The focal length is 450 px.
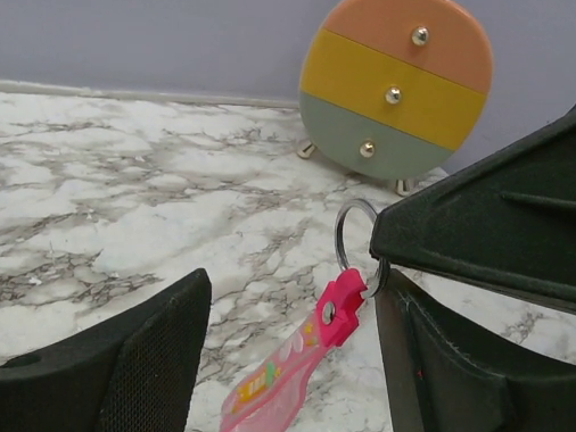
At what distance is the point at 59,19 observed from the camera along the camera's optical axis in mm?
554

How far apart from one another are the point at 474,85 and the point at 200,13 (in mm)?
385

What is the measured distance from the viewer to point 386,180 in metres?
0.667

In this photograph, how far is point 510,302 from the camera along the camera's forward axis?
0.509 meters

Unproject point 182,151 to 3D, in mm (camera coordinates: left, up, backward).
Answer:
(127, 78, -549)

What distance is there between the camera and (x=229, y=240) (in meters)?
0.445

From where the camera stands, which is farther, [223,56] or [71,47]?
[223,56]

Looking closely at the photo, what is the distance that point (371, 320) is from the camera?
415 millimetres

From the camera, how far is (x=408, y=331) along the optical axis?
100 mm

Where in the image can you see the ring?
(347, 227)

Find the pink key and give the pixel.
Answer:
(284, 374)

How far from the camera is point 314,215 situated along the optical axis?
52.7 cm

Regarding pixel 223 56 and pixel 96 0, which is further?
pixel 223 56

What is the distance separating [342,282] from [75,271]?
0.286 m

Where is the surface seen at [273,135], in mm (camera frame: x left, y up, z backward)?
(20, 118, -665)

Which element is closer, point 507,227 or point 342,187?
point 507,227

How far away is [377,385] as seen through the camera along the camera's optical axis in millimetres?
355

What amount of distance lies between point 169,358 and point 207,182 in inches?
16.55

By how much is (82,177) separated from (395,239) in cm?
41.0
